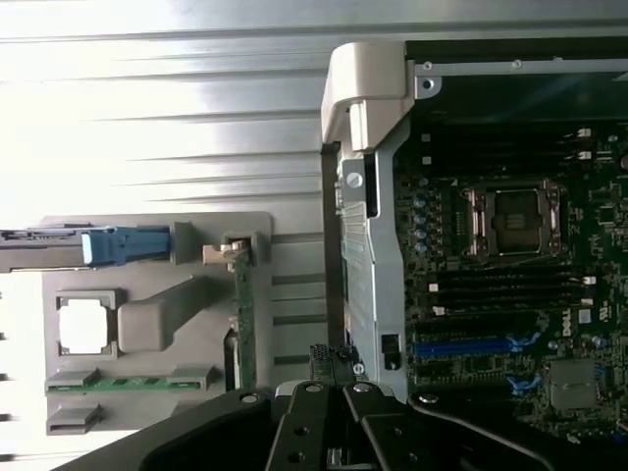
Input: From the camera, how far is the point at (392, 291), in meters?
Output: 0.21 m
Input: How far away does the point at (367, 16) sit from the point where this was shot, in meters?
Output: 0.37 m
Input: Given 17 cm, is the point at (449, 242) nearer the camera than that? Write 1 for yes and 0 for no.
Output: 0
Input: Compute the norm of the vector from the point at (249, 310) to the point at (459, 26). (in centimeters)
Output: 34 cm
